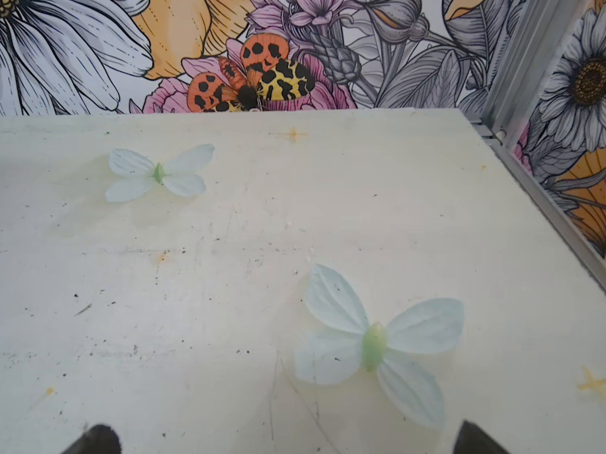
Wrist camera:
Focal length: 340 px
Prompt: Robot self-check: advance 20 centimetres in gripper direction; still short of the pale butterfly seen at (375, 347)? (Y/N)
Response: N

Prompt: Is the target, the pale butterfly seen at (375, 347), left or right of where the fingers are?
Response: Right

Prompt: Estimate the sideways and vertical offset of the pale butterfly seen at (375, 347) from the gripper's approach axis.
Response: 5.8 centimetres right / 5.8 centimetres down

